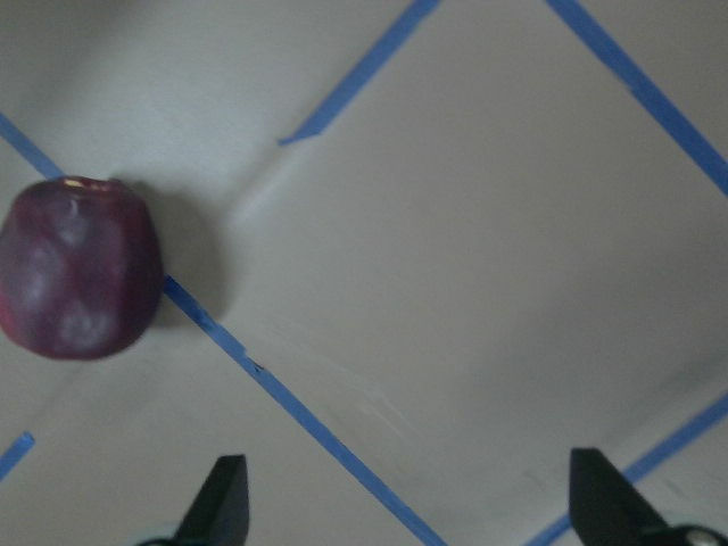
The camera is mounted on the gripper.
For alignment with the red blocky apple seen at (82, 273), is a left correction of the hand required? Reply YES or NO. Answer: YES
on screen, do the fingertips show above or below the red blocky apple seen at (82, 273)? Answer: Below.
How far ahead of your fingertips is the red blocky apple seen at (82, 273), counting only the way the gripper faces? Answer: Roughly 7.6 centimeters.
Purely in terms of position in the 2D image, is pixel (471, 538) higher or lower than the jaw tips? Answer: Lower.
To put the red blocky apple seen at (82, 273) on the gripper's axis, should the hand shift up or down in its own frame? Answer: Up.
